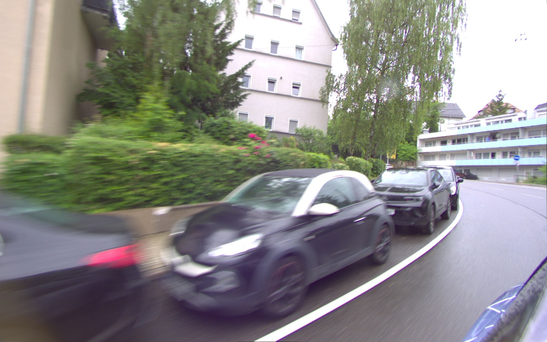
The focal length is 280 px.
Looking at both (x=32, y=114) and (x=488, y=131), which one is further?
(x=488, y=131)

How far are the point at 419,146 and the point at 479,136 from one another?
10300mm

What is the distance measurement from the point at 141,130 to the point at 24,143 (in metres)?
2.46

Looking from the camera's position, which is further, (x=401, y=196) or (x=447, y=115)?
(x=447, y=115)

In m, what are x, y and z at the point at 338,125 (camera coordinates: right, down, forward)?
(4.90, -2.91, 20.11)

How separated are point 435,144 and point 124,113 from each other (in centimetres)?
6271

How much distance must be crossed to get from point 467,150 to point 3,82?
6167 centimetres

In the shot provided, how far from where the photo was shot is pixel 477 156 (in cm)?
4988

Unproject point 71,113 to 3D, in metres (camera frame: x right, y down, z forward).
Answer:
(-8.21, -2.14, 11.69)

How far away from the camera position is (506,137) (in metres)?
45.9

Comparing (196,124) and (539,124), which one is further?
(539,124)

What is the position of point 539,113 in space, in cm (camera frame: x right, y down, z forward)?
(4198, -815, 4404)

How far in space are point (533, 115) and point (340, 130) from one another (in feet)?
142

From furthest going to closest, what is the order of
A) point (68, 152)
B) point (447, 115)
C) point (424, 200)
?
point (447, 115), point (424, 200), point (68, 152)

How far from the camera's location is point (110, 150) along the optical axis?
17.1ft

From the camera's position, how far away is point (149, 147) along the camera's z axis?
18.5 feet

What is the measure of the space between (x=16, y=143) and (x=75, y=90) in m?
6.80

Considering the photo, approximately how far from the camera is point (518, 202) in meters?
12.6

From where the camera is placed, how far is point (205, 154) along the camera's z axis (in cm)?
630

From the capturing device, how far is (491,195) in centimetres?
1580

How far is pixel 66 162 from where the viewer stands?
5177 mm

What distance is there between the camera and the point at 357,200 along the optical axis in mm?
4329

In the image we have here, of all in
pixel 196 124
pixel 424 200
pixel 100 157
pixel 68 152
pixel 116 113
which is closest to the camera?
pixel 100 157
